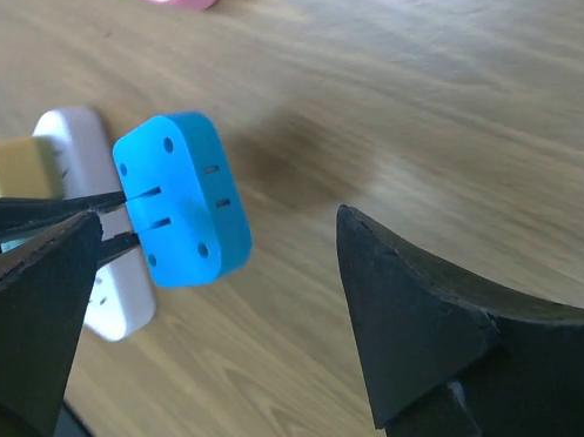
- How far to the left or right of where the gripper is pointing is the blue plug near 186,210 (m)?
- 0.012 m left
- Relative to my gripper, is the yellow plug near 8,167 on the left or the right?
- left
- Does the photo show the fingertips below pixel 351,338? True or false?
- false
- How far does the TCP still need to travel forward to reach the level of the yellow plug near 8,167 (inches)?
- approx. 3.2 in
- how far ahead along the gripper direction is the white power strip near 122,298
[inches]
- approx. 1.4 in
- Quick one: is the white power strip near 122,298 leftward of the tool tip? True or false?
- true
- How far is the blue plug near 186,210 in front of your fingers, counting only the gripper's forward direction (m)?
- approx. 0.014 m
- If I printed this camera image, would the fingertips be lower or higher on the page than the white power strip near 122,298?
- higher
